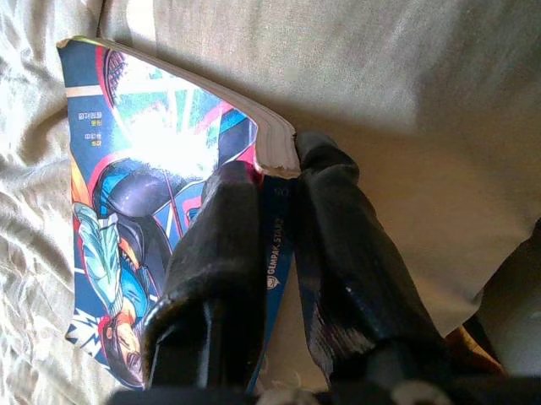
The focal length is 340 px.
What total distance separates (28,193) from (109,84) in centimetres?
12.8

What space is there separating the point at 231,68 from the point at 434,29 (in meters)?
0.068

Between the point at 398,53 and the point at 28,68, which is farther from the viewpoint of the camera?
the point at 28,68

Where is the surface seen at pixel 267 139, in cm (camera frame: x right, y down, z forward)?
(0.0, -1.9, 10.9)

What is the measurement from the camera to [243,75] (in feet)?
0.406

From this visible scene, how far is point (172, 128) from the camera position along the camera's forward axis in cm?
14.2

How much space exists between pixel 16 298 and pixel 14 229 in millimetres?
69

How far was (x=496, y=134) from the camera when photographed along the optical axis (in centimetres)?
10.3

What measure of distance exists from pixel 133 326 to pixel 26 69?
0.553ft

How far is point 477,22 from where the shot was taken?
0.304 ft

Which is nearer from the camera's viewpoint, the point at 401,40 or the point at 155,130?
the point at 401,40

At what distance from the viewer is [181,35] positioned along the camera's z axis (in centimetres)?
13.1

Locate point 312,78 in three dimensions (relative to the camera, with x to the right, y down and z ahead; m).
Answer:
(0.015, -0.041, 0.113)

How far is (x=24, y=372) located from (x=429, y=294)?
369 millimetres

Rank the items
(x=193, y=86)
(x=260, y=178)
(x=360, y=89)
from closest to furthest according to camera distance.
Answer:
1. (x=260, y=178)
2. (x=360, y=89)
3. (x=193, y=86)

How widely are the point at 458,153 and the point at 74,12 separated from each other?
17.8 centimetres

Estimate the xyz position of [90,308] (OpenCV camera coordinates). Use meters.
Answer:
(-0.128, 0.078, 0.241)

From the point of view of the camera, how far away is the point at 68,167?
0.655 ft

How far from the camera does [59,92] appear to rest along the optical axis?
183 millimetres

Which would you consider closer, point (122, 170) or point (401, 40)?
point (401, 40)

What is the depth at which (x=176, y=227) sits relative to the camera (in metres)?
0.157

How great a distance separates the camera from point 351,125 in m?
0.113

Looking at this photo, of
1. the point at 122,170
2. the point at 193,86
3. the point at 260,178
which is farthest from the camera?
the point at 122,170
